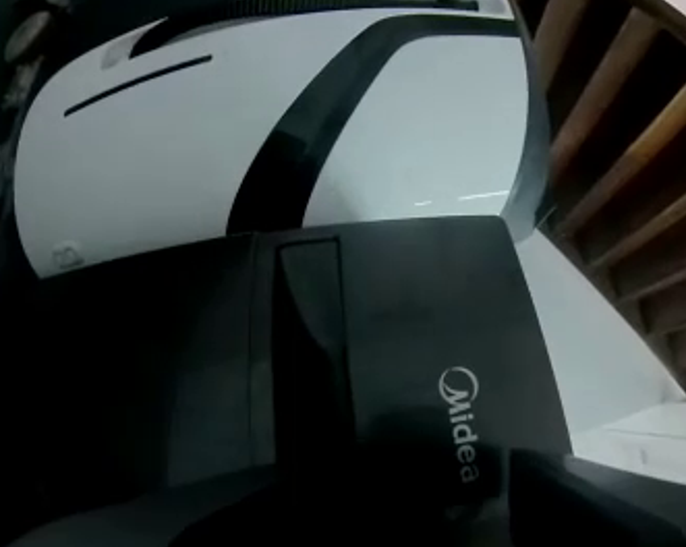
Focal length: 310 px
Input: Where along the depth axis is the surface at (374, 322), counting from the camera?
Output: Its depth is about 4.9 in.
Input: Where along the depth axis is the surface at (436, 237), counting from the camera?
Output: Its depth is about 5.7 in.
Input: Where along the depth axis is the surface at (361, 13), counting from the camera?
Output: Its depth is about 14.5 in.
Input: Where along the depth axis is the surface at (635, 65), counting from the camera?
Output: Its depth is about 28.3 in.
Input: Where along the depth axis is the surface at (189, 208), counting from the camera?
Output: Its depth is about 14.4 in.
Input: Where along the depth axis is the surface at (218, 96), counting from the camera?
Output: Its depth is about 14.3 in.
